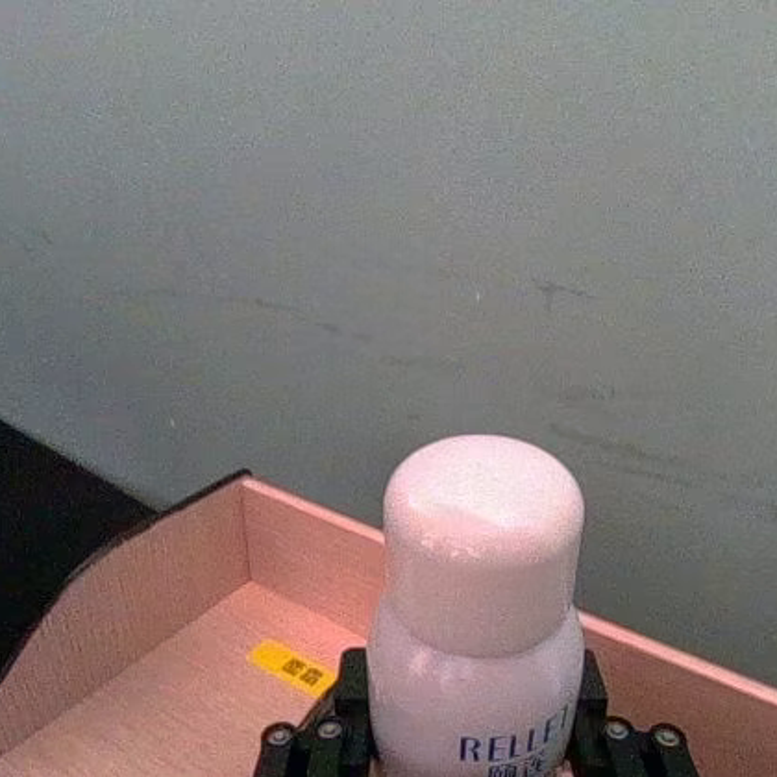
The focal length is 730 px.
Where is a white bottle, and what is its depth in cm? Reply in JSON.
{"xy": [478, 633], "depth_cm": 11.7}
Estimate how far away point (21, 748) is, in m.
0.25
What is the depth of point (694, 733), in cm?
23.1
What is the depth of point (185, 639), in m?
0.30
